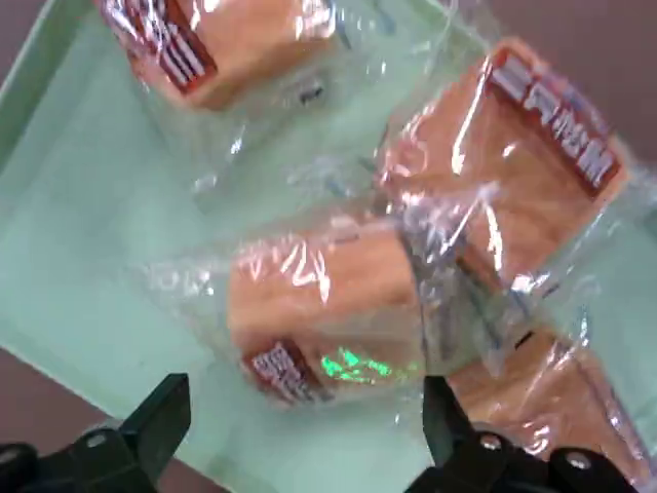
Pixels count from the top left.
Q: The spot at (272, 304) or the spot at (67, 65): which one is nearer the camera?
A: the spot at (272, 304)
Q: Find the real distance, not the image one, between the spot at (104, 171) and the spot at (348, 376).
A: 6.0 inches
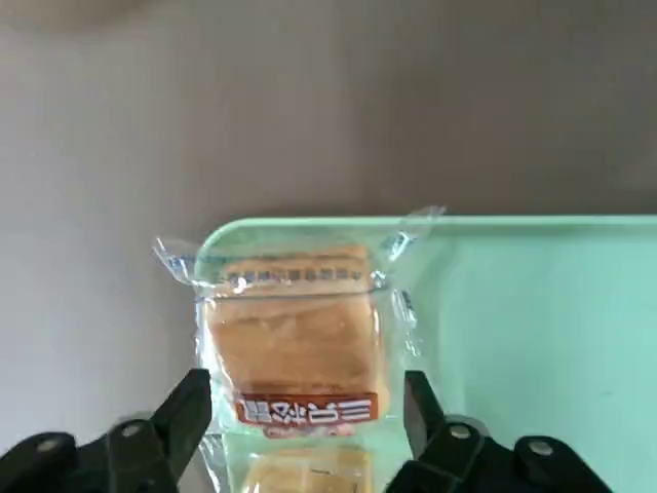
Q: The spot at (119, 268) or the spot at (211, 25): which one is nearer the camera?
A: the spot at (211, 25)
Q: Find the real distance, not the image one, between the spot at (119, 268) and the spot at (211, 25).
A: 5.4 inches
